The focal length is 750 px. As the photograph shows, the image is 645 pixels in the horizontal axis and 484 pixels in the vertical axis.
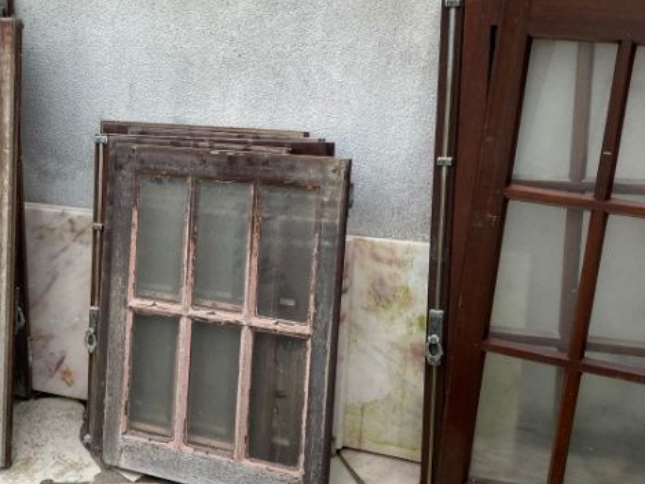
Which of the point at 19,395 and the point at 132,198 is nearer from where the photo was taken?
the point at 132,198

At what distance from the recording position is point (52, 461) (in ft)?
9.81

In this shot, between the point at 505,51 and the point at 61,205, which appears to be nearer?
the point at 505,51

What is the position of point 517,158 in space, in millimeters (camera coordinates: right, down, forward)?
(652, -284, 2724)

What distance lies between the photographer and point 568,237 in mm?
2739

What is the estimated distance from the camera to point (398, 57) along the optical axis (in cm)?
300

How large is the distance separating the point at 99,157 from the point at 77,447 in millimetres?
1255

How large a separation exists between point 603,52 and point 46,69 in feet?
7.25

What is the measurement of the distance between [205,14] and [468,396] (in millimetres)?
1817

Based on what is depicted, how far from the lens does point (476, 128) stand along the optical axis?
2.79 metres

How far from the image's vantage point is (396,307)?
3171mm

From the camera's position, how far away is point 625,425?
9.16 ft

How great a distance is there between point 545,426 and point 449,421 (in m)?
0.33

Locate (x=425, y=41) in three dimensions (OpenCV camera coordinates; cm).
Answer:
(38, -76, 297)

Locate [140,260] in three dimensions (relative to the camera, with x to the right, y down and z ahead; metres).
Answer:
(-0.72, 0.07, 2.89)

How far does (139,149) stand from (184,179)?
216mm

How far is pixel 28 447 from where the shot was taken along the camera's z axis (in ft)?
10.0

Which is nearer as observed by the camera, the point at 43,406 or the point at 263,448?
the point at 263,448

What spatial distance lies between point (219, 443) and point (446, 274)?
1.09 m

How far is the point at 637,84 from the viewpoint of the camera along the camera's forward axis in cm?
262

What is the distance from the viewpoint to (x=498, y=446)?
2.90 meters
